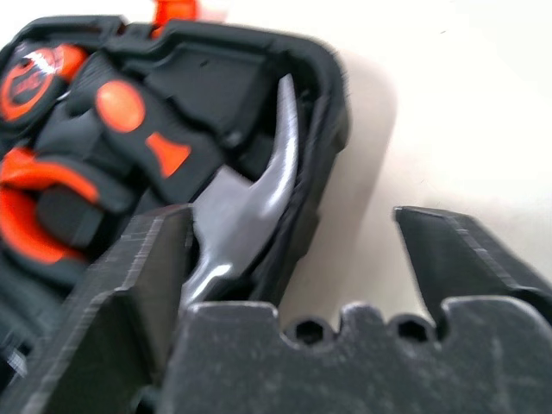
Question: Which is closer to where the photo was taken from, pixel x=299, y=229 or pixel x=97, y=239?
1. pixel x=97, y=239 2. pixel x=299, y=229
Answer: 2

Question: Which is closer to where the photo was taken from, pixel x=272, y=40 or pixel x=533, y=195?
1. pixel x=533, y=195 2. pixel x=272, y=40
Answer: 1

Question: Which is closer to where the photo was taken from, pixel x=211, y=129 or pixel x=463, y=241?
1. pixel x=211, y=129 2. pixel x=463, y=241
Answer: 2

